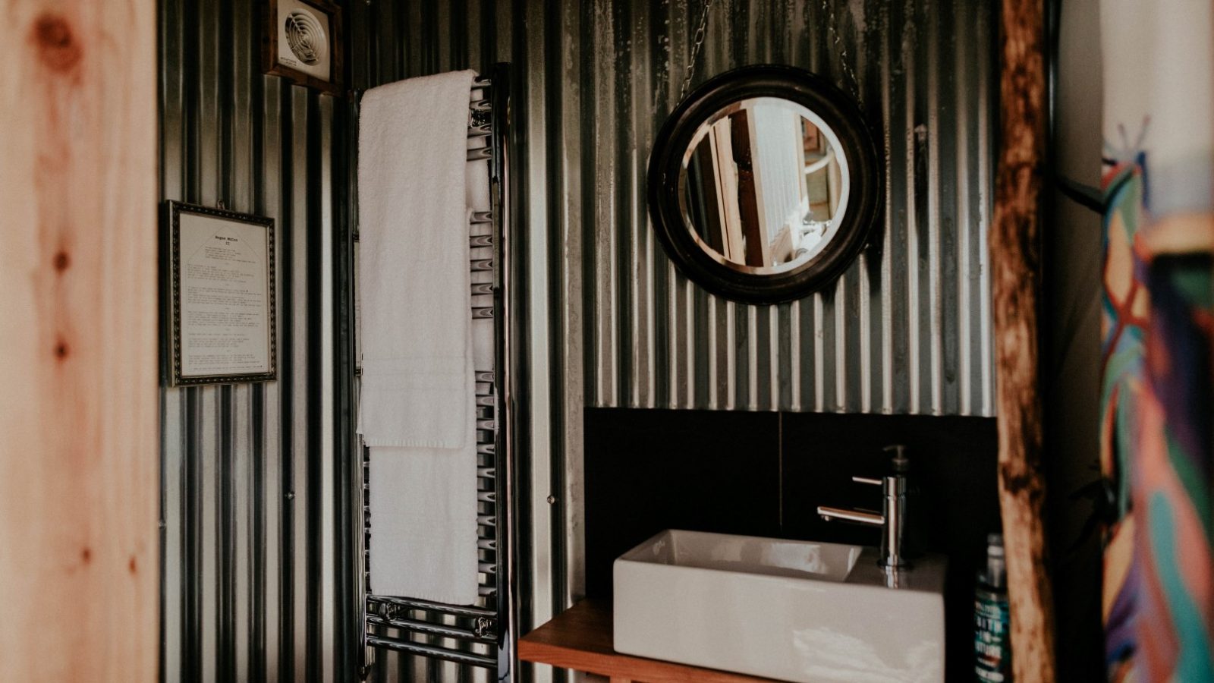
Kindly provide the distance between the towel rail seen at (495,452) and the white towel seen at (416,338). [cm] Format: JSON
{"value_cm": 24}
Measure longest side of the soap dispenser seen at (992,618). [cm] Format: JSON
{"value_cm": 19}
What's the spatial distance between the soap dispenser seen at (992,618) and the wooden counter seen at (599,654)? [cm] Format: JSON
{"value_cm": 54}
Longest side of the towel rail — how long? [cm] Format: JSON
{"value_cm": 105}
